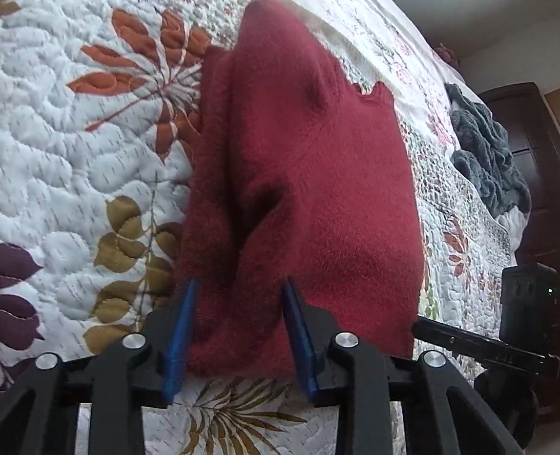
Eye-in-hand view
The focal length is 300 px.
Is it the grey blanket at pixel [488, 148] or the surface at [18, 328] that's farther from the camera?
The grey blanket at pixel [488, 148].
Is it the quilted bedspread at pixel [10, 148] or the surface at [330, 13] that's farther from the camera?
The surface at [330, 13].
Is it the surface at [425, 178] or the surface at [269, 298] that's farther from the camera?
The surface at [425, 178].
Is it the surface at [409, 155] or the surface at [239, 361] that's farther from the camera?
The surface at [409, 155].
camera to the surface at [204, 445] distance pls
135 mm.
